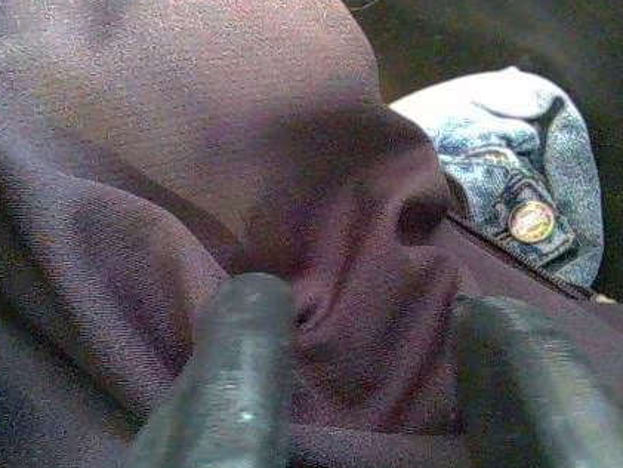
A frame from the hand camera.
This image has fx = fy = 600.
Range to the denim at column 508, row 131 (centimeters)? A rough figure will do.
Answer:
26cm
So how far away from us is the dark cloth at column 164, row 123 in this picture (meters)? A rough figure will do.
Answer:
0.13m
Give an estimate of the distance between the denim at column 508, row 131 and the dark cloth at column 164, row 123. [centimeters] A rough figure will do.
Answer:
18cm
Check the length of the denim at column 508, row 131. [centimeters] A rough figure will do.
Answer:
10cm
